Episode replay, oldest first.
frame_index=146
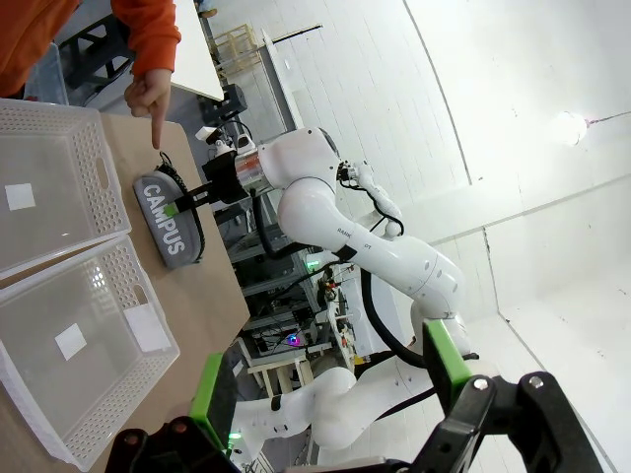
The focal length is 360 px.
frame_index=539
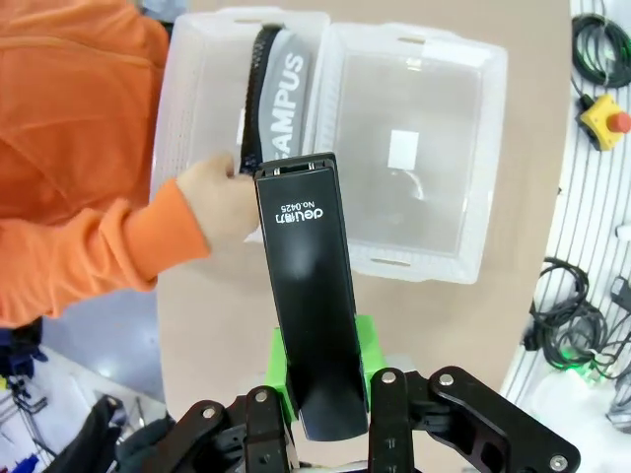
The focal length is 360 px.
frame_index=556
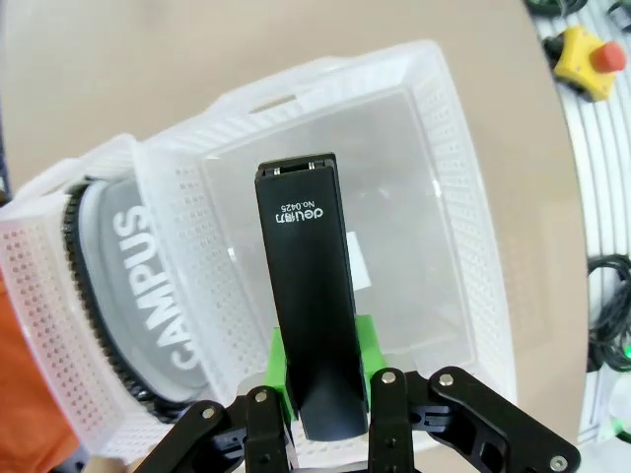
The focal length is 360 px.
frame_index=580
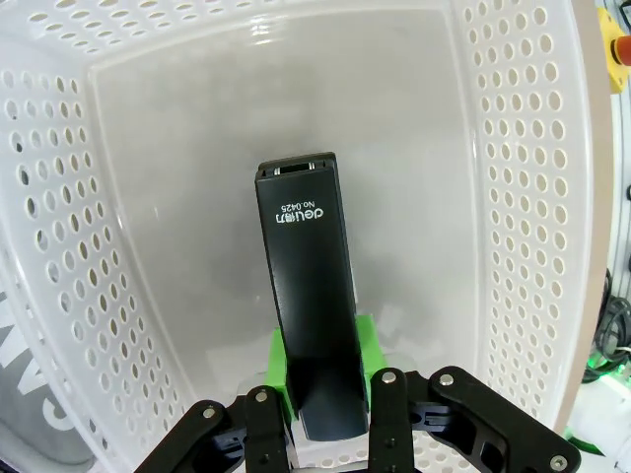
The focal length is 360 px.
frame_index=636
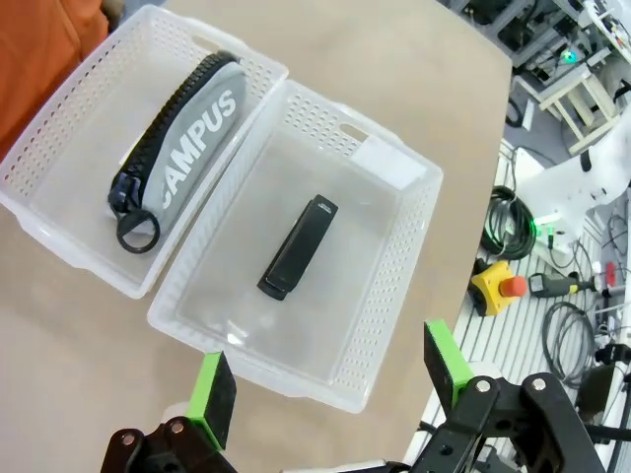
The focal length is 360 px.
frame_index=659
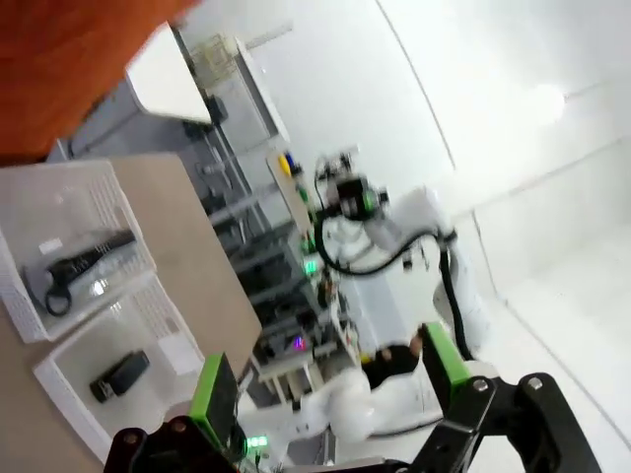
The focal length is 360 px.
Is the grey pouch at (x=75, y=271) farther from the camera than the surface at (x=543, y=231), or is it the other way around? The surface at (x=543, y=231), I'd say.
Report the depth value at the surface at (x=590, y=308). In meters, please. Somewhere near 3.08 m.
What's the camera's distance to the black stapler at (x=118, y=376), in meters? Depth: 0.43 m.
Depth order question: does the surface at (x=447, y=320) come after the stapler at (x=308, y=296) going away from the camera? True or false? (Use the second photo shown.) true
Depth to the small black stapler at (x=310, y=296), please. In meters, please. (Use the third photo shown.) 0.12 m.
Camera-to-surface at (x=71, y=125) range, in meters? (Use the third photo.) 0.30 m or so.
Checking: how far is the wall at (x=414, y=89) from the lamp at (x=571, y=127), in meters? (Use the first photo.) That's roughly 1.79 m.
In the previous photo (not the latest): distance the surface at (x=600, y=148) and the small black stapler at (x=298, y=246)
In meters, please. It comes to 0.58 m.
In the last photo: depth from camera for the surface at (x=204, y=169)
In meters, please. Close to 3.40 m.
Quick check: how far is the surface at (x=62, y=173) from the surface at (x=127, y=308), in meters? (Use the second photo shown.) I get 1.49 m.
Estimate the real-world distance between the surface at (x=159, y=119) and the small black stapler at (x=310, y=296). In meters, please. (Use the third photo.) The distance is about 0.26 m.
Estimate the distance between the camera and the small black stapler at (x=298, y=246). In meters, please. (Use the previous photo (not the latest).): The depth is 0.35 m.
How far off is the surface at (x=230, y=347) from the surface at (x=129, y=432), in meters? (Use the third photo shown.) Approximately 0.21 m.
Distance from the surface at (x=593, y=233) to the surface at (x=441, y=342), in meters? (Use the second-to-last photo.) That's roughly 0.96 m.
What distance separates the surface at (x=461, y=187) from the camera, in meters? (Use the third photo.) Approximately 0.24 m.
